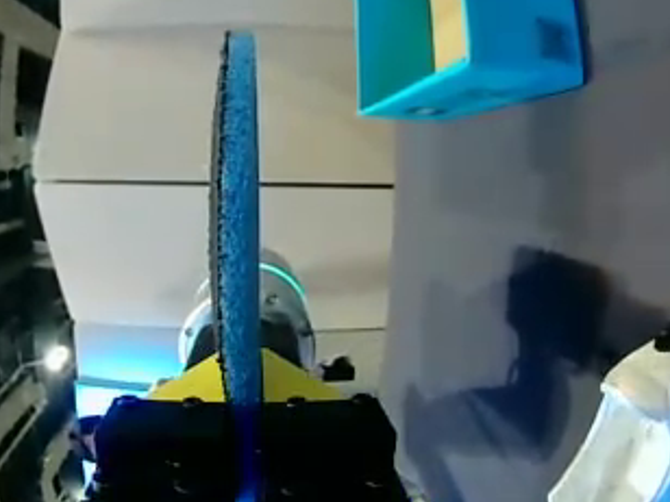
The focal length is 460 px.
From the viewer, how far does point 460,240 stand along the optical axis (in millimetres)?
687

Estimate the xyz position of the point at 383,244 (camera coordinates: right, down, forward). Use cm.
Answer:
(20.0, -2.4, 186.1)

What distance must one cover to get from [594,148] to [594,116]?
3.1 centimetres

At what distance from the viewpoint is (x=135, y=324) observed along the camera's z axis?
2006 mm

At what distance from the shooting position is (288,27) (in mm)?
1750

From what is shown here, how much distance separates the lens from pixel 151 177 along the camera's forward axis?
1.561m

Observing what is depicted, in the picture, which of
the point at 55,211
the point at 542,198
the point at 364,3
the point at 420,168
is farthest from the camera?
the point at 55,211

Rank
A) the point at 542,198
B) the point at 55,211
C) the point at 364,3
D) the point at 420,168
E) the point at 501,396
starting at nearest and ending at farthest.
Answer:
the point at 542,198 → the point at 501,396 → the point at 364,3 → the point at 420,168 → the point at 55,211

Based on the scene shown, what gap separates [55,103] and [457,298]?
165.5cm

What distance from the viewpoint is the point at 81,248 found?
5.509ft

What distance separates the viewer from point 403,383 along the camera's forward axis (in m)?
0.916

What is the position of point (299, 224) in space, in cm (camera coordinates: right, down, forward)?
(-13.6, -9.9, 174.1)

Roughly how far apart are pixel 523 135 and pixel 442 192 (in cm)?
24.4

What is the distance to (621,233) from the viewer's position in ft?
1.181

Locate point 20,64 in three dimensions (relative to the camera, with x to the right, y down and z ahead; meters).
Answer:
(-3.707, -2.175, 4.179)

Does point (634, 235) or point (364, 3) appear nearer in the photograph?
point (634, 235)

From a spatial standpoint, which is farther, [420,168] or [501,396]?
[420,168]

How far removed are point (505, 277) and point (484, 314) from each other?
0.074m

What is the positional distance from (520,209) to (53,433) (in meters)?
7.174

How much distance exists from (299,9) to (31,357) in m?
5.703

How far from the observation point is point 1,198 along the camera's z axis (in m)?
4.359

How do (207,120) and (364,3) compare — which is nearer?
(364,3)

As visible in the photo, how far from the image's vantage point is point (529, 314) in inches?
19.93
